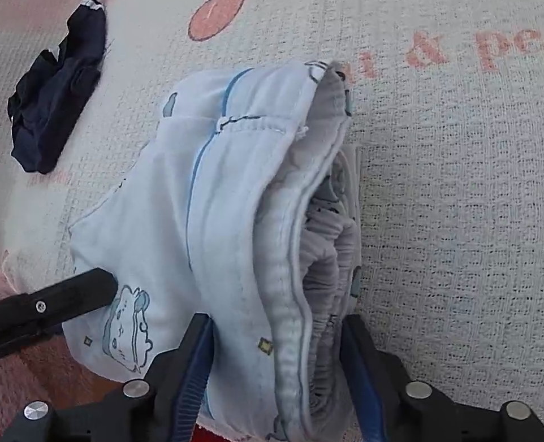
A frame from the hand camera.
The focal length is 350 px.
| the crumpled dark navy garment located at 59,104 z-depth | 30.2 centimeters. |
| the blanket located at 501,178 observed depth | 9.9 centimeters. |
| depth of the surface at 412,160 | 11.9 centimeters. |
| straight-line distance the surface at 178,139 to the blanket located at 501,178 | 11.4 centimeters. |
| the surface at 508,103 observed depth | 10.3 centimeters. |
